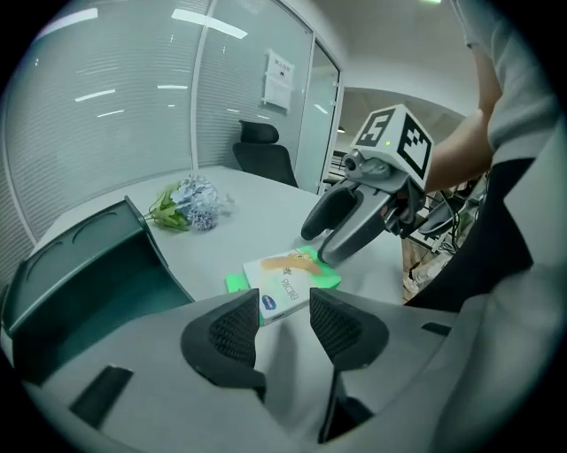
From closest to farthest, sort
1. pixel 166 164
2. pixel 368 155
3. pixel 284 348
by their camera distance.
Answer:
pixel 284 348
pixel 368 155
pixel 166 164

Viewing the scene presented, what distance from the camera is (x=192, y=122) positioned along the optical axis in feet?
1.859

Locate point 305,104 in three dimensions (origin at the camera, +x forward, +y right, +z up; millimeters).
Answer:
(1185, 230, 1345)

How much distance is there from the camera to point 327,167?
224.8 centimetres

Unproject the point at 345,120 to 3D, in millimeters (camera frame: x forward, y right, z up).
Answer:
(4646, 2669, 4550)

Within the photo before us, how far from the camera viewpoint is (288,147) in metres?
1.314

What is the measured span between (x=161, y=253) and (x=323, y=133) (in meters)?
2.318

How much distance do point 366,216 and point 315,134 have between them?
6.502ft

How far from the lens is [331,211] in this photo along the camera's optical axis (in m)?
0.198

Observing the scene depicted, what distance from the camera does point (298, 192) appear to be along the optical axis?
493 mm

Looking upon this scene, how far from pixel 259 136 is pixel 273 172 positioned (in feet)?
0.912

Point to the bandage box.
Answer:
(288, 278)

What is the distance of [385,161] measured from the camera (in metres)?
0.114

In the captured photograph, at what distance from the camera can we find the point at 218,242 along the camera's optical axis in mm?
210

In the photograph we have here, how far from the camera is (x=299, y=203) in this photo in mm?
399

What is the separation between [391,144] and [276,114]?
129.6cm

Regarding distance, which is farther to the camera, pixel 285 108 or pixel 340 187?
pixel 285 108

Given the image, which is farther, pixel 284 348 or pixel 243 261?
pixel 243 261
